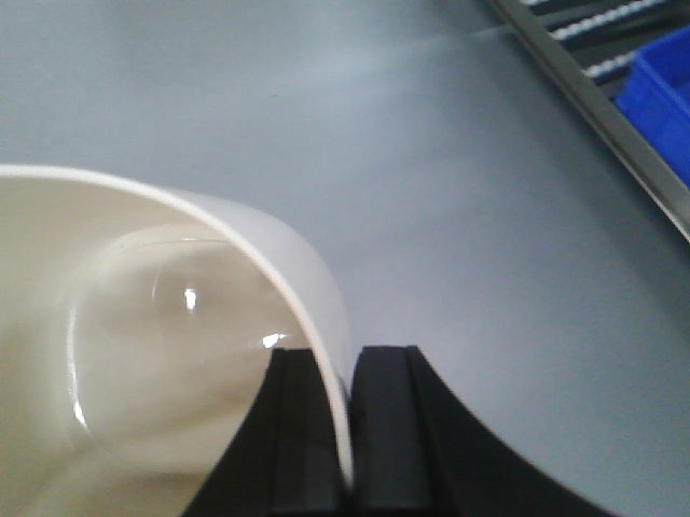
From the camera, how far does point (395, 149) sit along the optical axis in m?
1.446

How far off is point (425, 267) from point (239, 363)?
1.066 meters

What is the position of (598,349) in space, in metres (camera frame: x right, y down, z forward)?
(0.548, 0.235, 1.158)

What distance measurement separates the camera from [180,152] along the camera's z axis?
1.245 metres

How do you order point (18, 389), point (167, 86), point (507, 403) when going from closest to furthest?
point (18, 389)
point (507, 403)
point (167, 86)

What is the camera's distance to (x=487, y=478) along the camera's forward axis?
0.230ft

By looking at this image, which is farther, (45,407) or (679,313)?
(679,313)

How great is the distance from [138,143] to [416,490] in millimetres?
1245

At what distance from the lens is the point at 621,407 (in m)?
1.096

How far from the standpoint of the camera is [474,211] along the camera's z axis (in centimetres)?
133.1

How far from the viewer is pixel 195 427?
0.584 feet

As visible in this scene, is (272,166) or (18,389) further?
(272,166)

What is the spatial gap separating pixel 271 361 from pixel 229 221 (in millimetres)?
30

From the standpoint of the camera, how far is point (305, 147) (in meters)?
1.425

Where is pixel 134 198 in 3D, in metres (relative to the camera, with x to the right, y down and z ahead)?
(-0.053, -0.011, 0.134)

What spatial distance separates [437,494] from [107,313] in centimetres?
13.7

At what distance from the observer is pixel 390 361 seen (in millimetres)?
101

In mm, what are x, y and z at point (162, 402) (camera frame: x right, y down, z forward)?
(-62, 55, 183)

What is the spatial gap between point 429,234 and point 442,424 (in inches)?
48.81

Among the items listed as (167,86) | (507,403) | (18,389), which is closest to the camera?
(18,389)

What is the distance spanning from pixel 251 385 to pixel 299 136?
1.313 meters

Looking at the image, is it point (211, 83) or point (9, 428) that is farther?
point (211, 83)

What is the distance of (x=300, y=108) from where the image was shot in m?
1.494
